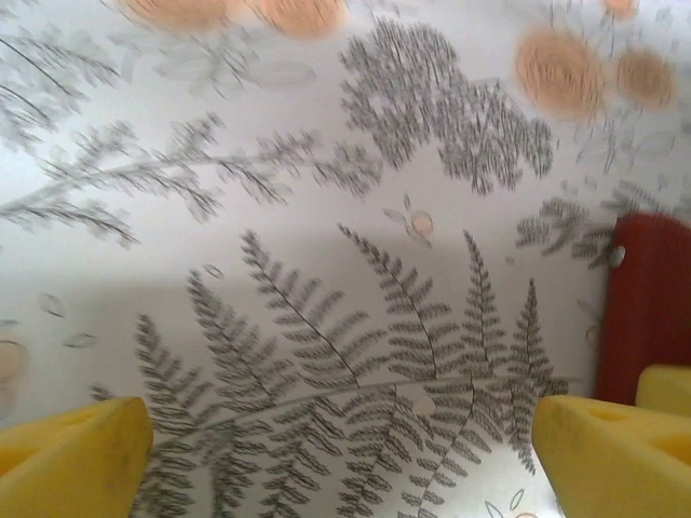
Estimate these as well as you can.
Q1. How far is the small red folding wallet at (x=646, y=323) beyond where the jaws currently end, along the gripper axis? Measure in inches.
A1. The approach depth from the fingertips to the small red folding wallet at (x=646, y=323) is about 1.6 inches.

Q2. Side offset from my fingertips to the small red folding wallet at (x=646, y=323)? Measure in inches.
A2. Relative to the jaws, the side-to-side position of the small red folding wallet at (x=646, y=323) is 3.6 inches right.

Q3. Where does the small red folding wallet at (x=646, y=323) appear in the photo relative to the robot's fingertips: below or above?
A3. In the photo, the small red folding wallet at (x=646, y=323) is above the robot's fingertips.

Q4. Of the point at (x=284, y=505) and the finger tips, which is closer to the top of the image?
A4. The finger tips are nearer the top of the image than the point at (x=284, y=505).

